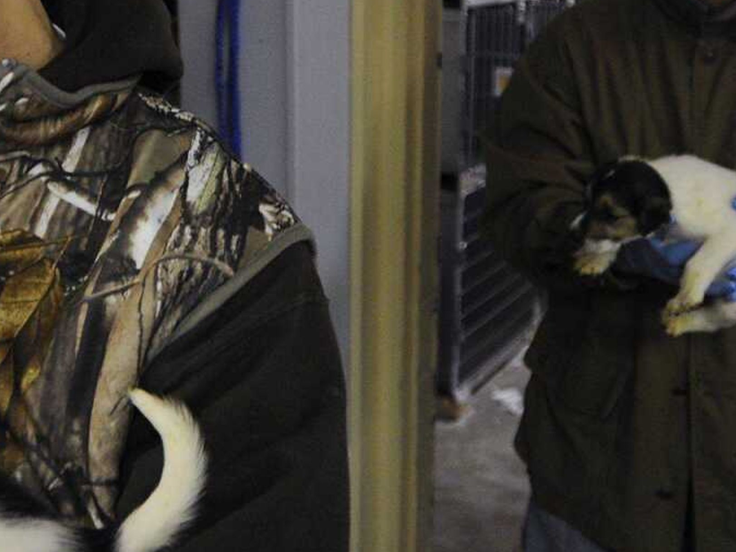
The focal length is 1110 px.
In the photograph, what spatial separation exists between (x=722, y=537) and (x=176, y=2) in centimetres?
130

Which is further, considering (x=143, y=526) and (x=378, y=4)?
(x=378, y=4)

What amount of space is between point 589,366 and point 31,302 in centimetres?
123

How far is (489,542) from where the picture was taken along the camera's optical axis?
129 inches

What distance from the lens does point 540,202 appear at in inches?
73.9

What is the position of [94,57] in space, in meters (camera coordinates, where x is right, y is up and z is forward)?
(-0.21, 0.17, 0.85)

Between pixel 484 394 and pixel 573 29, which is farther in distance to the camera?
pixel 484 394

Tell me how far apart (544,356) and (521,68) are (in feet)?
1.65

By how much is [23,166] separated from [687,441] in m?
1.30

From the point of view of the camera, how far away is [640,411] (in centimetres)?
185

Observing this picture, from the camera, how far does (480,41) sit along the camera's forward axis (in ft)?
13.0

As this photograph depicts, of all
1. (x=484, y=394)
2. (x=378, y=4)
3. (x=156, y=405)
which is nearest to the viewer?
(x=156, y=405)

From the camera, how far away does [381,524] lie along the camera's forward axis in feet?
6.86

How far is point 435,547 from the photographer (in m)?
3.27

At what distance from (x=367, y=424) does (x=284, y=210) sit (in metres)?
1.19

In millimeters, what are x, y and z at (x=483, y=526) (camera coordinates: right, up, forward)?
(322, -720, 3365)

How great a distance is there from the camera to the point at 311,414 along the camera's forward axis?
792 millimetres

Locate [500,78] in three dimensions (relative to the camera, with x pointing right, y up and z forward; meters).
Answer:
(0.47, 0.71, 4.05)

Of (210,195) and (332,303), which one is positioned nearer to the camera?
(210,195)

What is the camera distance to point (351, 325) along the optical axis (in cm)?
195

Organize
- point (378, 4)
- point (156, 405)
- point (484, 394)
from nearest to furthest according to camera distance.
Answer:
1. point (156, 405)
2. point (378, 4)
3. point (484, 394)

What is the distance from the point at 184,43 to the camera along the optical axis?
1.86m

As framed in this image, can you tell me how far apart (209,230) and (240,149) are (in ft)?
3.33
